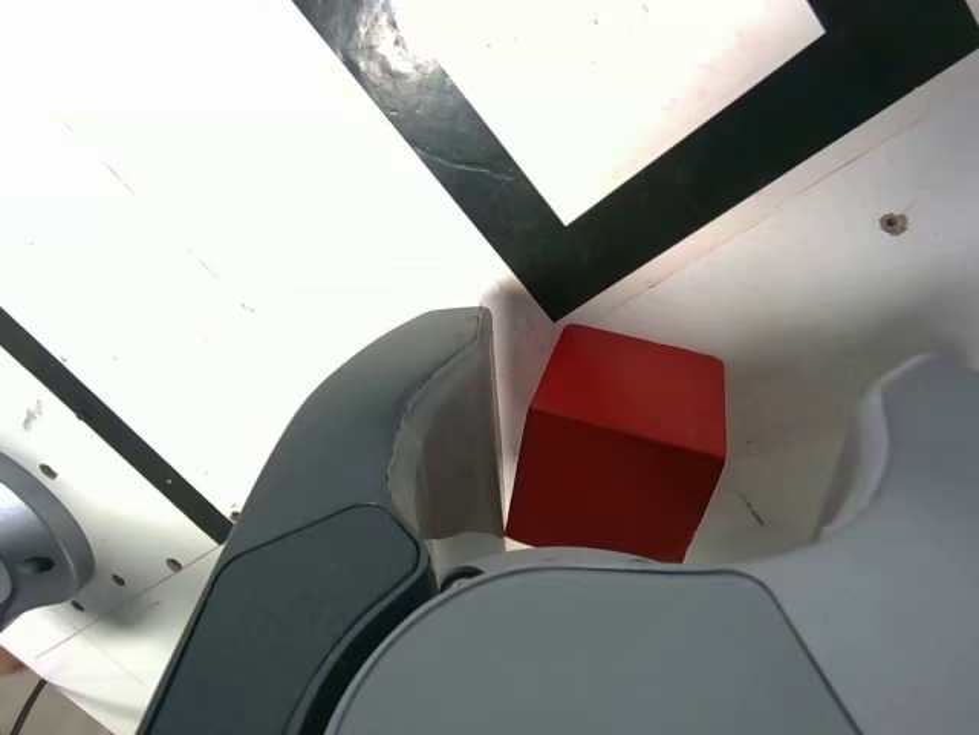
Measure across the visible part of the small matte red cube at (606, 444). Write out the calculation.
Physical span ≈ 3.9 cm
Edges: (523, 429), (722, 466)
Span in pixels = √((722 − 523)² + (466 − 429)²) = 202 px
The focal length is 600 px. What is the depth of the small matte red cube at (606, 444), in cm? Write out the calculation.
Depth = focal length × physical span / span in pixels = 600 × 3.9 / 202 = 11.6 cm
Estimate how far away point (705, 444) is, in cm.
11.4
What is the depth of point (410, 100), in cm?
13.8
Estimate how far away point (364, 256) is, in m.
0.163
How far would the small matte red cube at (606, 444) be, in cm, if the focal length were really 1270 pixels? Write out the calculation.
Depth = focal length × physical span / span in pixels = 1270 × 3.9 / 202 = 24.5 cm
